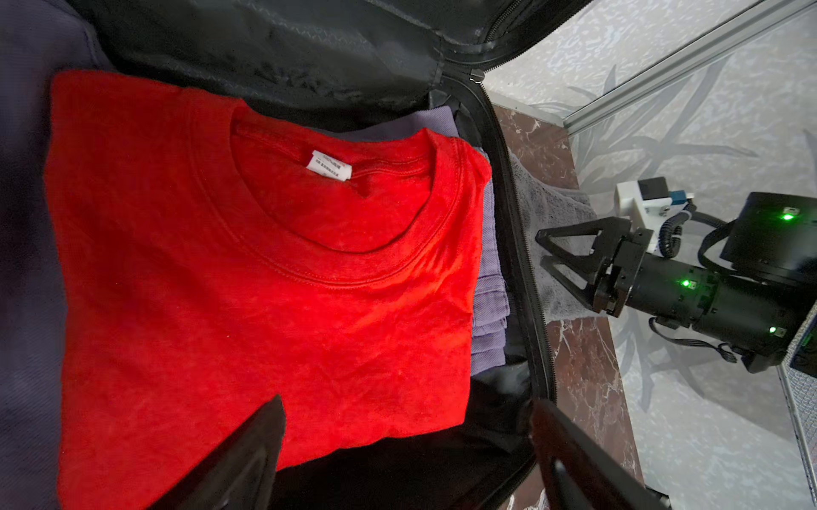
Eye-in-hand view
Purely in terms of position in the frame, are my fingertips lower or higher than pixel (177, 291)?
Lower.
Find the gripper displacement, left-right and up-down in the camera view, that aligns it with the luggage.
5.0 centimeters to the left, then 10.9 centimeters up.
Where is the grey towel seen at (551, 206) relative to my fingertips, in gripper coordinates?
23.2 centimeters to the right, then 5.1 centimeters down, then 36.9 centimeters forward.
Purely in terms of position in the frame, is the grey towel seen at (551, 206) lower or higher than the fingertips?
Higher.
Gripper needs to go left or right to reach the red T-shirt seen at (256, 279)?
Left.
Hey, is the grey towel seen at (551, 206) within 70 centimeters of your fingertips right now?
Yes.
